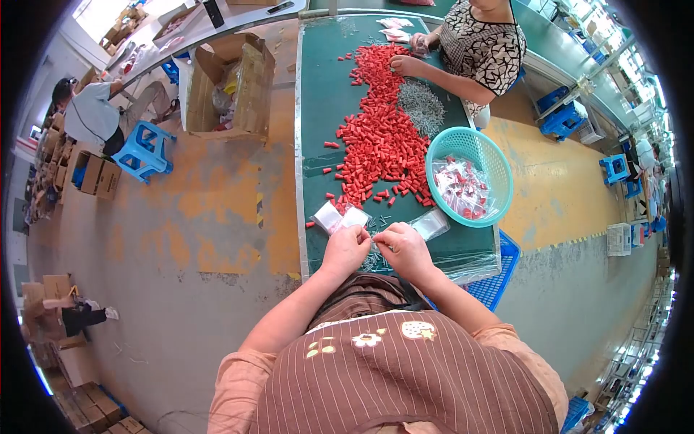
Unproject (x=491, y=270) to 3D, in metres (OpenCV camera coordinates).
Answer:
(0.454, 0.151, 0.569)

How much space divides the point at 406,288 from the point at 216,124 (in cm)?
154.1

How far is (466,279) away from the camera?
57.2 cm

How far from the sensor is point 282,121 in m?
1.393

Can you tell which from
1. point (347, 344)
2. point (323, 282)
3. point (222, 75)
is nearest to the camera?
point (347, 344)

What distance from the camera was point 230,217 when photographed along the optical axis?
4.486ft

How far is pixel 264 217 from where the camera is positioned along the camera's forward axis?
134.8 cm

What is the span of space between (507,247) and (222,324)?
6.157 feet

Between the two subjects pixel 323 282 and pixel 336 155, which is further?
pixel 336 155

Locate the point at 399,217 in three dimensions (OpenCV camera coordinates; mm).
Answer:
(148, -11, 593)

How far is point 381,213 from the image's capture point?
0.594m

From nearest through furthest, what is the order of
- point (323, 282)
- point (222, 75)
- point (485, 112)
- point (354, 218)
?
point (323, 282) < point (354, 218) < point (485, 112) < point (222, 75)

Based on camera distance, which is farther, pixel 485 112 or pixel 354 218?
pixel 485 112

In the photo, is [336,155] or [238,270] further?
[238,270]

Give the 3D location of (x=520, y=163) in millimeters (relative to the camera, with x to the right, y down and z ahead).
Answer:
(1466, -477, 1391)

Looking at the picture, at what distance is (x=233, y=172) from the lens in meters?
1.400

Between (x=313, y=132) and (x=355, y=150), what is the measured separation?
0.493 feet

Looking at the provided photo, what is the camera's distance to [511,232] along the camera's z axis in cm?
149.0

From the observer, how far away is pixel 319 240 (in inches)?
23.24

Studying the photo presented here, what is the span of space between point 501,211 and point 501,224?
3.984ft

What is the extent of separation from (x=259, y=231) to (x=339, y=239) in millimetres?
1097

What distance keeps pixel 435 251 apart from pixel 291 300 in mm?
416

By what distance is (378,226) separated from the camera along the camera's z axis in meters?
0.594
